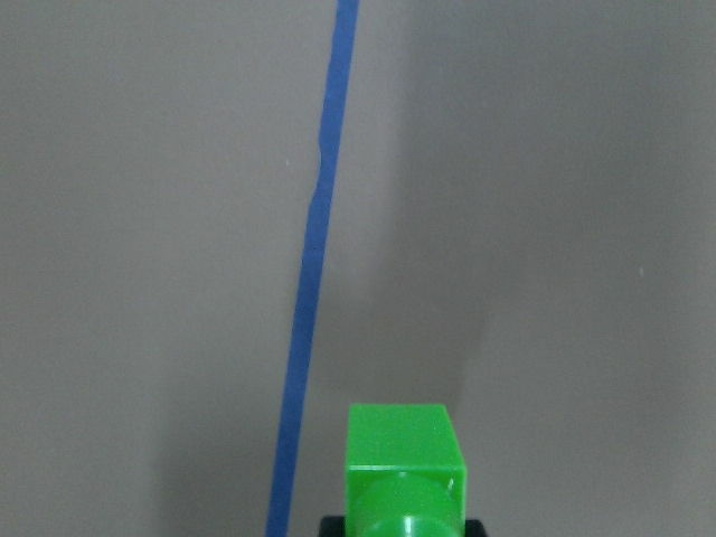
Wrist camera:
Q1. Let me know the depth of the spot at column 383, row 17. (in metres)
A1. Approximately 0.228 meters.

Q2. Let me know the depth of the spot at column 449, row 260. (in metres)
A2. Approximately 0.227 meters.

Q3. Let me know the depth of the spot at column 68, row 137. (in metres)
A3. Approximately 0.241 meters.

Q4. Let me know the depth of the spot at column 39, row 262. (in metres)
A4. Approximately 0.243 meters.

